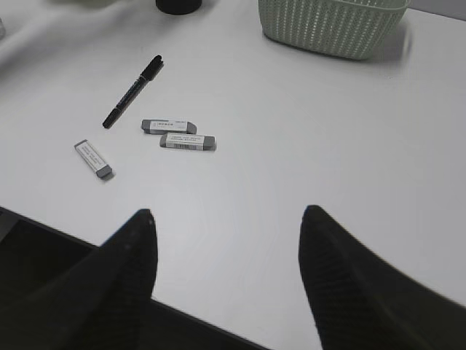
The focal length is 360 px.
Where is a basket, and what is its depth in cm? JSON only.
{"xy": [344, 28], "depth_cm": 46.9}
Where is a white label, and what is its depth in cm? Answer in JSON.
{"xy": [84, 149], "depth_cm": 40.1}
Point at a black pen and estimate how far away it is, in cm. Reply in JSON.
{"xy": [148, 76], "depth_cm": 47.4}
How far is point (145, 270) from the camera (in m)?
0.10
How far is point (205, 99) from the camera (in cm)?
46.0
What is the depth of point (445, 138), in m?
0.43
